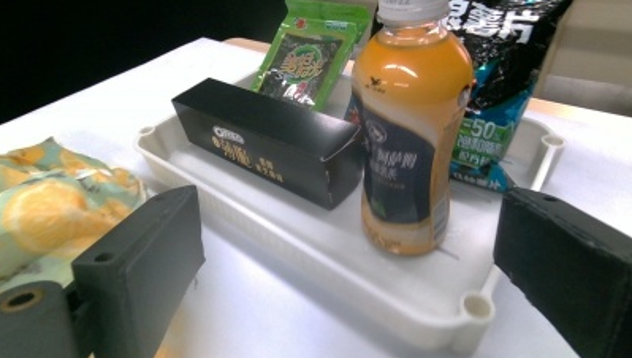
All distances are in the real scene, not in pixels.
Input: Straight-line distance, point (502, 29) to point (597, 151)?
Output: 162 millimetres.
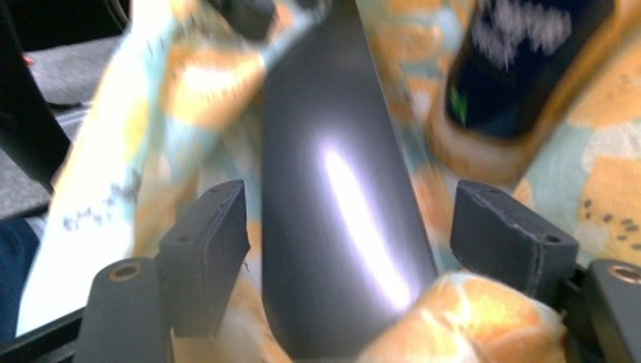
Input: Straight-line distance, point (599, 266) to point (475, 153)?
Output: 92 millimetres.
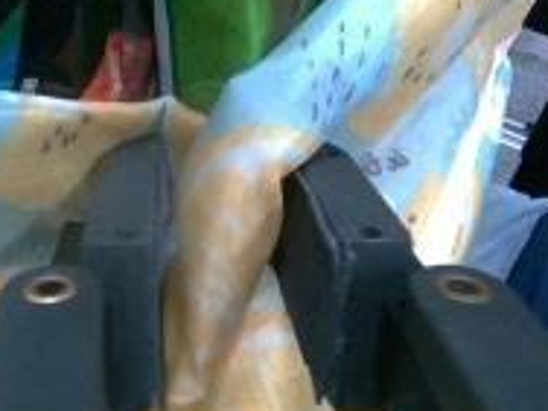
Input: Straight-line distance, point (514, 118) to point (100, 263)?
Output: 1465 millimetres.
